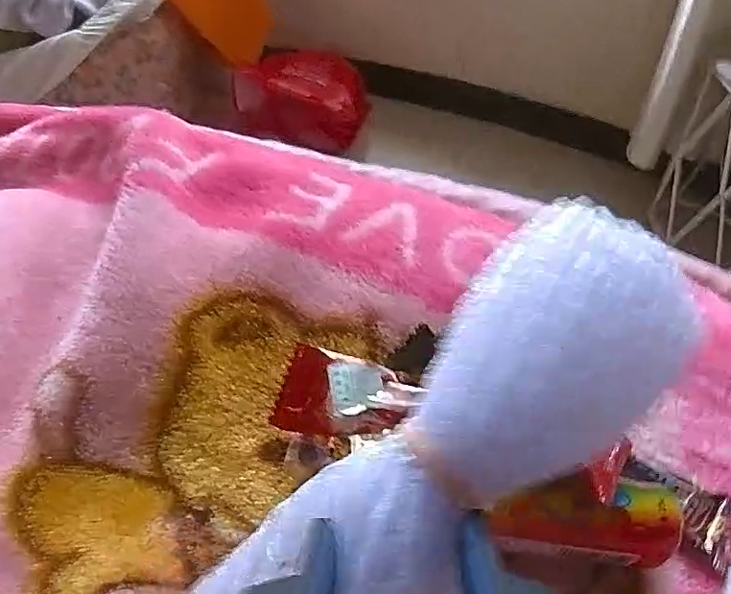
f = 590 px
depth of the surface at (359, 297)
(1) 16.1cm
(2) 23.8cm
Answer: 2
I want to know how far the surface at (490, 448) is from the surface at (549, 269).
(1) 8.1cm
(2) 3.9cm
Answer: 2
Okay, the surface at (698, 40) versus the surface at (296, 122): which one's closer to the camera?
(1) the surface at (296, 122)
(2) the surface at (698, 40)
Answer: 2
I'd like the distance from the camera to the surface at (549, 269).
(1) 12.1cm
(2) 26.1cm
(3) 56.4cm
(4) 5.6cm
Answer: 1
Distance from the surface at (48, 582) to the surface at (296, 122)?
(1) 125.9cm
(2) 240.4cm
Answer: 1
